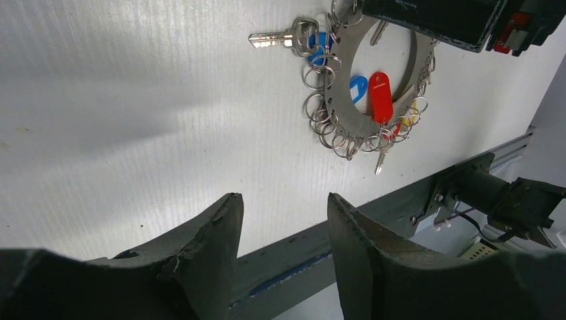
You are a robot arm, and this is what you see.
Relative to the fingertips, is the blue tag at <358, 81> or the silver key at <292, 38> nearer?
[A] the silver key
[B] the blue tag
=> A
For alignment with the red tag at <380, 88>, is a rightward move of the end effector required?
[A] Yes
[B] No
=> A
